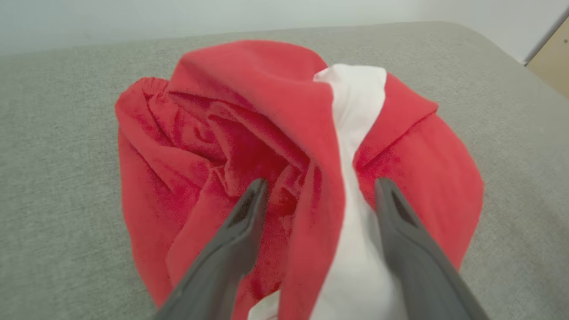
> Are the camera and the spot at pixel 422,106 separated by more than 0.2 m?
Nope
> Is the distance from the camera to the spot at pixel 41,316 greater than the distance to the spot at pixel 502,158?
Nope
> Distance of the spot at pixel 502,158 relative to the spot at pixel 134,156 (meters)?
0.324
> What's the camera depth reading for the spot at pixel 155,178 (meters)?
0.162
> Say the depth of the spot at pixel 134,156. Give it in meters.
0.170
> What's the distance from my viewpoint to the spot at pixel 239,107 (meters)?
0.118
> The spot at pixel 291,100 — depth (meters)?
0.100
